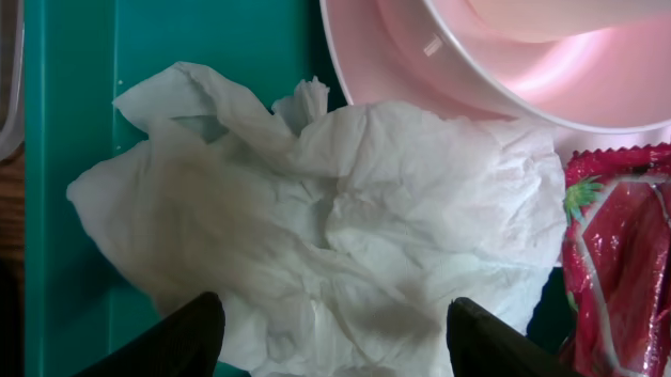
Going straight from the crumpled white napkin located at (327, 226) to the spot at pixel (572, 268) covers 8.4 cm.
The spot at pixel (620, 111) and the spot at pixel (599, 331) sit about 7.0 cm from each other.
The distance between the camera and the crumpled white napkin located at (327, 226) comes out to 9.9 cm.
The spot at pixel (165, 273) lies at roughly 8.7 cm from the camera.
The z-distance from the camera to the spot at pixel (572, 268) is 11.5 cm.
